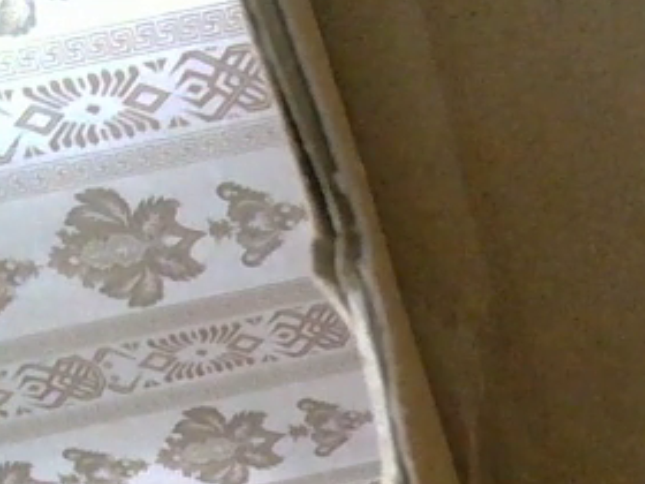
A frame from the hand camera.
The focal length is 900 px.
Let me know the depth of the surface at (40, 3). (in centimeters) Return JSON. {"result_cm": 40.1}
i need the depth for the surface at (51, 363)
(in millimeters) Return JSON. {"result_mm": 500}
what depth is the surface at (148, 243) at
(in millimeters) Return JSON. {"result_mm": 462}
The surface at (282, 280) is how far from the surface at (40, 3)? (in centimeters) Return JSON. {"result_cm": 16.3}
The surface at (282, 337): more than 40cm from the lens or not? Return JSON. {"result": true}
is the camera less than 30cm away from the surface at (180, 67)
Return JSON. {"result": false}
